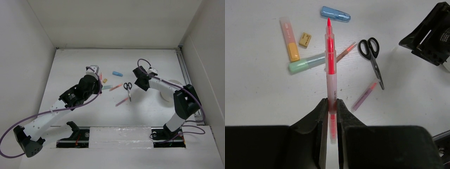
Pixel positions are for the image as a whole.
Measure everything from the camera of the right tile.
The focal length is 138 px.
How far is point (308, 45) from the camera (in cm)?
36.4
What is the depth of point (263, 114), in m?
0.320
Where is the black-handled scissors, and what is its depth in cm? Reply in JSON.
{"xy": [372, 56], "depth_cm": 40.3}
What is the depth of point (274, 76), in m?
0.335
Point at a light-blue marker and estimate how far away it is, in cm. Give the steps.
Pixel: (335, 14)
Opposite edges: (320, 10), (350, 18)
Apparent size = sqrt((350 - 320)^2 + (18 - 10)^2) = 31 px
Actual size: about 8.7 cm
Distance from the camera = focal length * actual size / apparent size = 138 * 8.7 / 31 = 38.7 cm
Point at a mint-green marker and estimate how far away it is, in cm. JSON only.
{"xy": [306, 62], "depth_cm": 34.2}
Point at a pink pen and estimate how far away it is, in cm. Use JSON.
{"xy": [330, 60], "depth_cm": 12.1}
